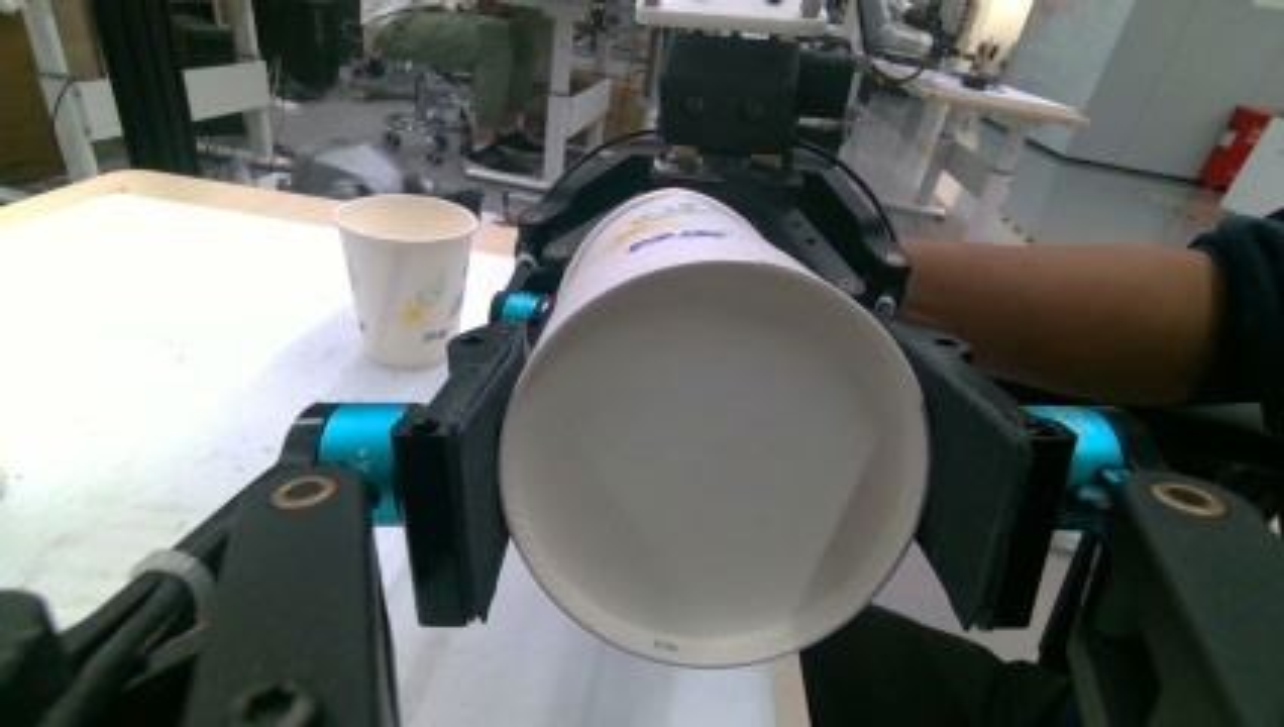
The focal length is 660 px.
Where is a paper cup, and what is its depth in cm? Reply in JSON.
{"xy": [413, 249], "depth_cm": 32.6}
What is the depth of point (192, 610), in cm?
6.4
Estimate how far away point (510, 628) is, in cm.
23.7
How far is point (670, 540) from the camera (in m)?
0.087
